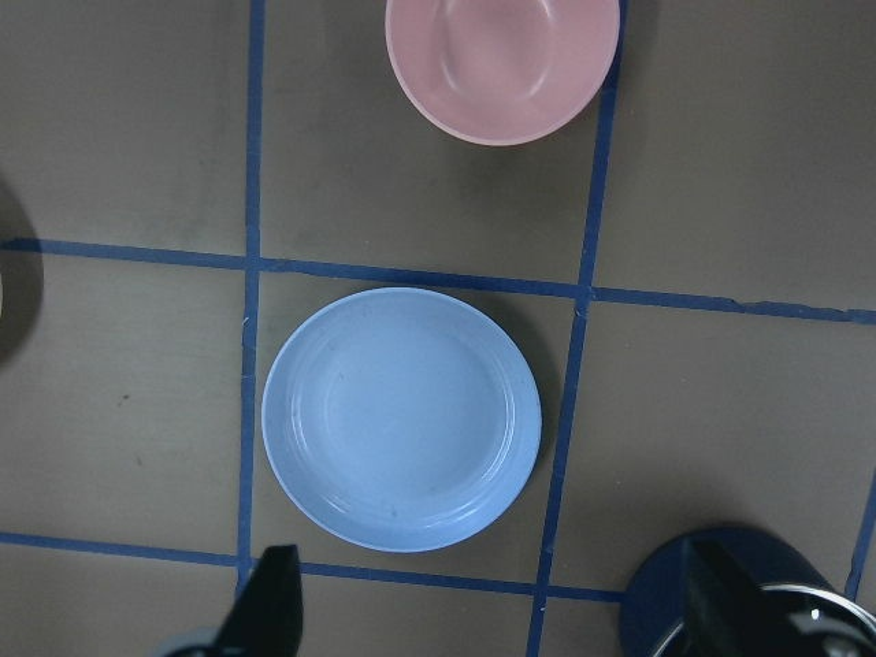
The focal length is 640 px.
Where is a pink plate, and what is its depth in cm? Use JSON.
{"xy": [500, 71], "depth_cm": 41.4}
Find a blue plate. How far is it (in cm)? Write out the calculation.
Location: (403, 411)
Edge pixels: (263, 419), (539, 419)
Size in the image = 539 - 263 = 276 px
Real size ≈ 19.8 cm
Distance from the camera = focal length · real size / size in the image = 640 · 19.8 / 276 = 45.9 cm
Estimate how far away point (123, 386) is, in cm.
47.9
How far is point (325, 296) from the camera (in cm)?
46.1
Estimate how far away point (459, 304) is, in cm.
43.2
